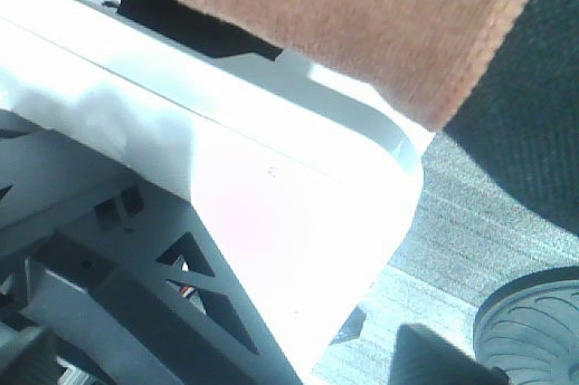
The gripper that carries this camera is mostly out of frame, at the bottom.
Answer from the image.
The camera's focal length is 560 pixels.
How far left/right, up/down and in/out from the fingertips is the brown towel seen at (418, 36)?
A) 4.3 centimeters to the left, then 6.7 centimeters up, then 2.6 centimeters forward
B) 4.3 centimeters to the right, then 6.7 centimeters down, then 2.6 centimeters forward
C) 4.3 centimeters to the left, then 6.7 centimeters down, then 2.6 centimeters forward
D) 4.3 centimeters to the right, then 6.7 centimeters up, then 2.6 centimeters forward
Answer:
D
